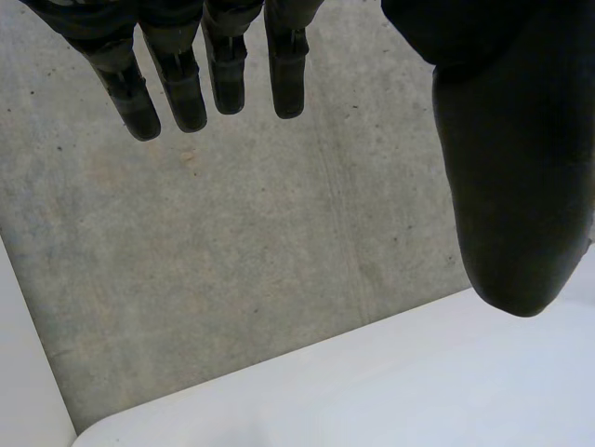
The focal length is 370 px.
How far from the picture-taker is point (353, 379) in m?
0.568

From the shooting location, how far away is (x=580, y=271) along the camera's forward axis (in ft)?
2.380

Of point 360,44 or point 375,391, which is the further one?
point 360,44

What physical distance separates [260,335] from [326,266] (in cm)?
18.3

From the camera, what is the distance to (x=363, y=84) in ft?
2.295

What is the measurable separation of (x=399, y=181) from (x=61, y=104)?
616 millimetres

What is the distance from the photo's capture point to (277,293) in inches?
27.55

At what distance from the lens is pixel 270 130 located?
66.9cm

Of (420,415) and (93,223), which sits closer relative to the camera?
(420,415)

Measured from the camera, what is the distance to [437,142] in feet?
2.443

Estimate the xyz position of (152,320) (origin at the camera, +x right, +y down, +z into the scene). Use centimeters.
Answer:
(-26.3, 17.0, 65.4)

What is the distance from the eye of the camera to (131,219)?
63.2 centimetres

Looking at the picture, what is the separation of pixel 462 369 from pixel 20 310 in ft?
2.264

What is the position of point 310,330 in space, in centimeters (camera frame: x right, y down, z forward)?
(2.5, 20.4, 72.1)

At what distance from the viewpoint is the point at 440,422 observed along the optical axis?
0.433 meters

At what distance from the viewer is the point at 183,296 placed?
662mm

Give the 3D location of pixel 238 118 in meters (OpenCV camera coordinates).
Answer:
(-0.108, -0.193, 0.655)

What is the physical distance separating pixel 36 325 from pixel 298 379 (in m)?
0.454

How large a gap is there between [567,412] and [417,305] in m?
0.373

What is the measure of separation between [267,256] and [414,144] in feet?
1.210
